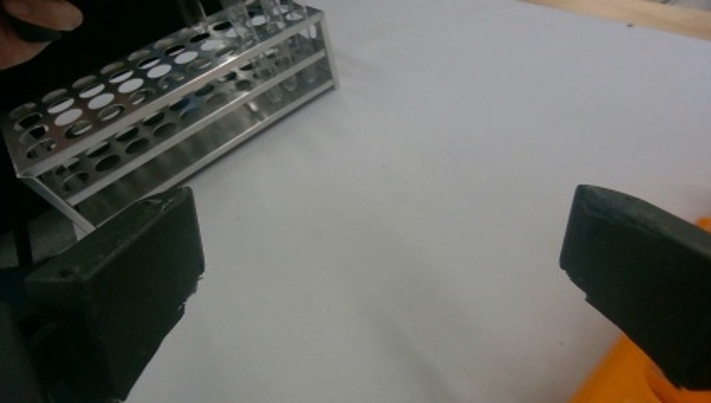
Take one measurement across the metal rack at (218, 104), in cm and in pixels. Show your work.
Physical span ~ 23.7 cm
Edges: (26, 182), (327, 39)
Span in pixels = sqrt((327 - 26)**2 + (182 - 39)**2) = 333 px
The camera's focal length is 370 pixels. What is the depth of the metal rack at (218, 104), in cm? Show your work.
Distance from the camera = focal length * physical span / span in pixels = 370 * 23.7 / 333 = 26.3 cm
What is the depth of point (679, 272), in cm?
6.2
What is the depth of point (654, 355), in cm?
6.7
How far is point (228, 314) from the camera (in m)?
0.215
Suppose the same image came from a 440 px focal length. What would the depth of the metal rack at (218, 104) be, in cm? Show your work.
Distance from the camera = focal length * physical span / span in pixels = 440 * 23.7 / 333 = 31.3 cm
